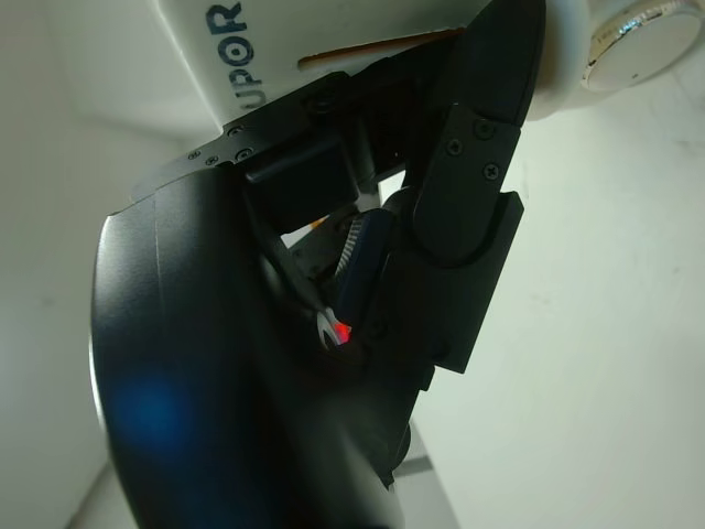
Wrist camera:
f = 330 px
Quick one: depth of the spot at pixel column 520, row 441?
Roughly 24.0 centimetres
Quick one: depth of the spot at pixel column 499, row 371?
Roughly 24.7 centimetres
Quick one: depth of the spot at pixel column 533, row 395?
Roughly 21.5 centimetres
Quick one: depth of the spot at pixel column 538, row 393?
Roughly 21.2 centimetres
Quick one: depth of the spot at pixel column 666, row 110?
Roughly 11.4 centimetres
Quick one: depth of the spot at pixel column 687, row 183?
Roughly 11.4 centimetres
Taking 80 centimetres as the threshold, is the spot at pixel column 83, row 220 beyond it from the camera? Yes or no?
Yes
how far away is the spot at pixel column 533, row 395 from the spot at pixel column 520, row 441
Roughly 5.1 centimetres
